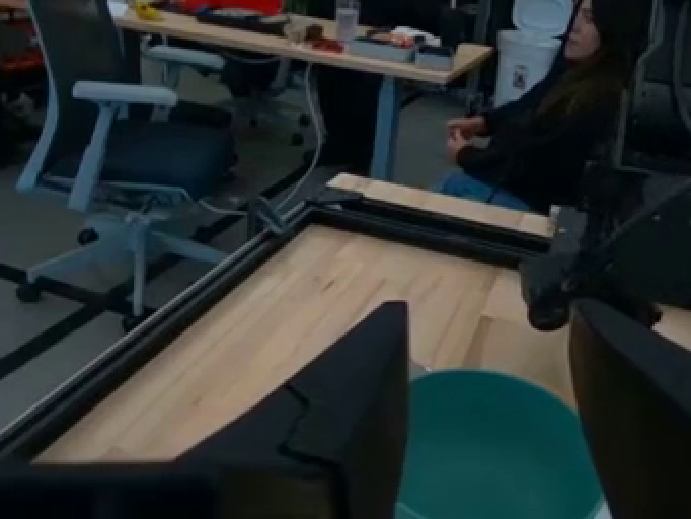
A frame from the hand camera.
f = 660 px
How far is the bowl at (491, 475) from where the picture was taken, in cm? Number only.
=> 46
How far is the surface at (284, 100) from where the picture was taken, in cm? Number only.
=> 385
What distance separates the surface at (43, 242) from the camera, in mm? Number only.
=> 2710
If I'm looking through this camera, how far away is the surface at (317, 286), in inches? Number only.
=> 29
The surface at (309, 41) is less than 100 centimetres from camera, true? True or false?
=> False
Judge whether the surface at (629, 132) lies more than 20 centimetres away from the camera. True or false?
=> True
